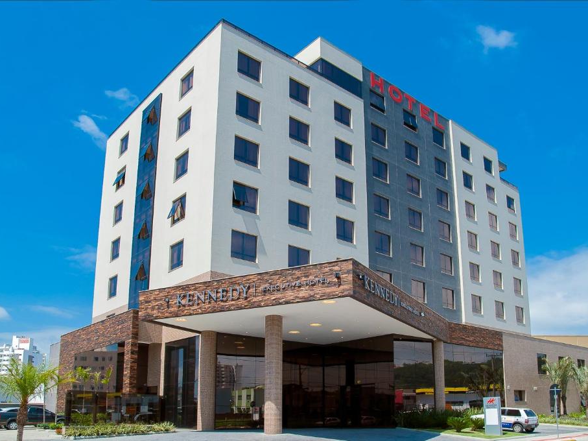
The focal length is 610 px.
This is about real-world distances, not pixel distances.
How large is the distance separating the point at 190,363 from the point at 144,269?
27.1 feet

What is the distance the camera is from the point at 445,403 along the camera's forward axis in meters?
41.6

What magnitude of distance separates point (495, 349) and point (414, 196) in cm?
1401

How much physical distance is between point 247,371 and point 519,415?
17.5m

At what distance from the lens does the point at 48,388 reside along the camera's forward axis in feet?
89.7

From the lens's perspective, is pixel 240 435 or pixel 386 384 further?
pixel 386 384

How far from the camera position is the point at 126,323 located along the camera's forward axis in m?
36.9

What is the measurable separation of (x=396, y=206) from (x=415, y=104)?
11272mm

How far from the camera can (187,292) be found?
30.5 metres

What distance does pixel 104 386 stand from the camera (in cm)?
3878

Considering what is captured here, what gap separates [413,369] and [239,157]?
17.9 metres

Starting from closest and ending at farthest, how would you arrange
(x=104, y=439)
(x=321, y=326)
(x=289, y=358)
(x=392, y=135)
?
(x=104, y=439) < (x=321, y=326) < (x=289, y=358) < (x=392, y=135)

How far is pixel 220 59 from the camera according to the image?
123 feet

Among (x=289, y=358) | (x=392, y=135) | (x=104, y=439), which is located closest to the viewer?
(x=104, y=439)

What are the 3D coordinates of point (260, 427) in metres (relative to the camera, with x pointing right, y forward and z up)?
(-1.98, 35.70, -12.18)

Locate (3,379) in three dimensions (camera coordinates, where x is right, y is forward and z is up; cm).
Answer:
(-1201, 2515, -658)

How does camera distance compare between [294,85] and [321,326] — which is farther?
[294,85]

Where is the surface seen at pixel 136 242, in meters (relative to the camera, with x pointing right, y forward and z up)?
(-11.16, 43.05, -1.58)

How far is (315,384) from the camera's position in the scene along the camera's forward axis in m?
40.8

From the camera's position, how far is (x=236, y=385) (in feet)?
117

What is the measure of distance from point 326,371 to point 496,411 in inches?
473

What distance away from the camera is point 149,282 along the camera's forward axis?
3980cm

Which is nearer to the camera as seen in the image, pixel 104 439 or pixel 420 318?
pixel 104 439
